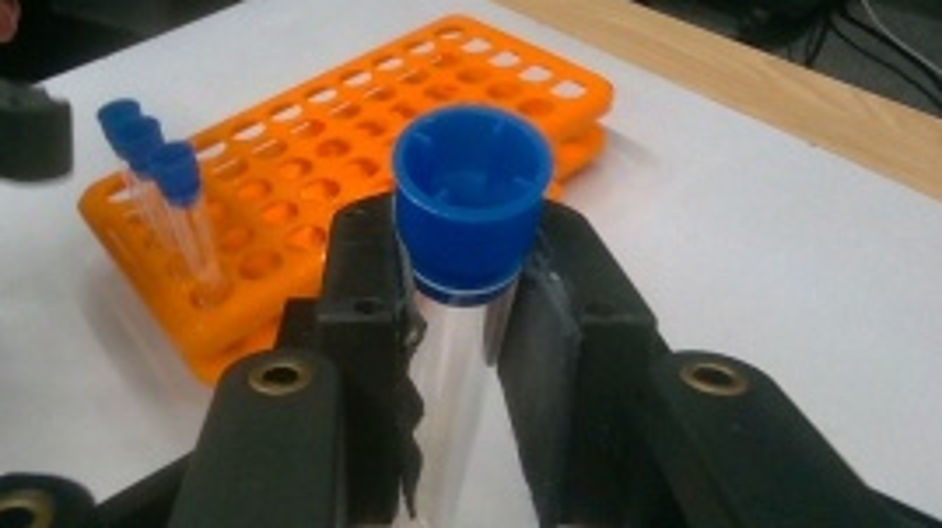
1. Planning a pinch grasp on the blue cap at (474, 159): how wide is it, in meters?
0.013 m
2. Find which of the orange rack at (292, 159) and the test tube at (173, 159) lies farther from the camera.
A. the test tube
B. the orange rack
B
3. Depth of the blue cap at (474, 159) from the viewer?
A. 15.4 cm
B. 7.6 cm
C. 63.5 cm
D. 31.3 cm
B
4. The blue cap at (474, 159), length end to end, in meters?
0.020 m
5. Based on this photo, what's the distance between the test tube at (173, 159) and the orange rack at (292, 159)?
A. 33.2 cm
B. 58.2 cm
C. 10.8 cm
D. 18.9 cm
C
